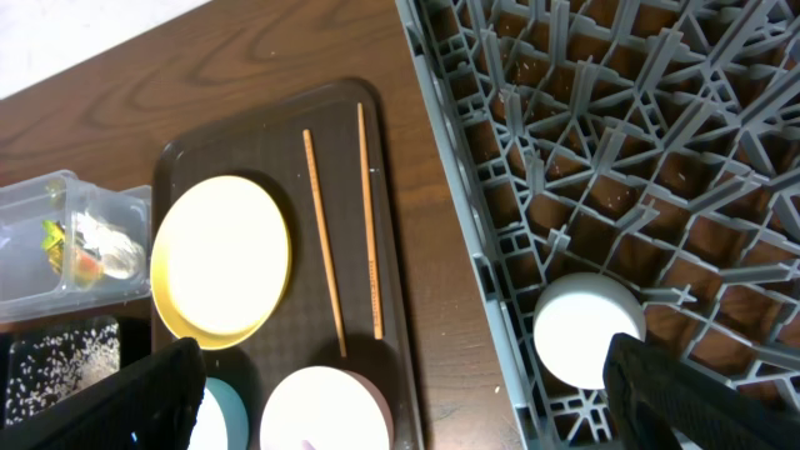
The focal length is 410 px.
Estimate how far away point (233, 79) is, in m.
0.495
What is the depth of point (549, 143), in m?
0.336
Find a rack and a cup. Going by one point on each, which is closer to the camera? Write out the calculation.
Rack: at (600, 149), depth ≈ 29.1 cm
Cup: at (585, 331), depth ≈ 23.4 cm
Comparison: 23.4 < 29.1
Closer: cup
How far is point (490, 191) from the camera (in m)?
0.360
